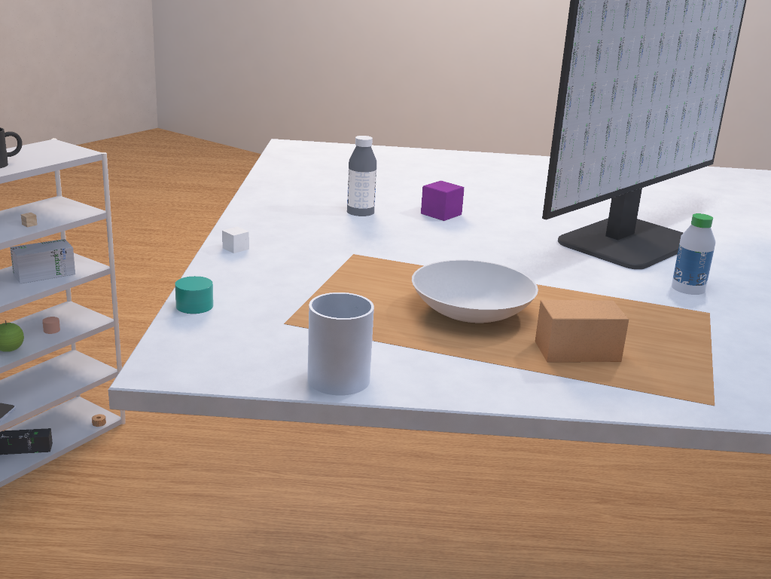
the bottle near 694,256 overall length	0.4ft
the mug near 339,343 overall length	0.4ft
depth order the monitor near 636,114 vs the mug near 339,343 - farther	The monitor
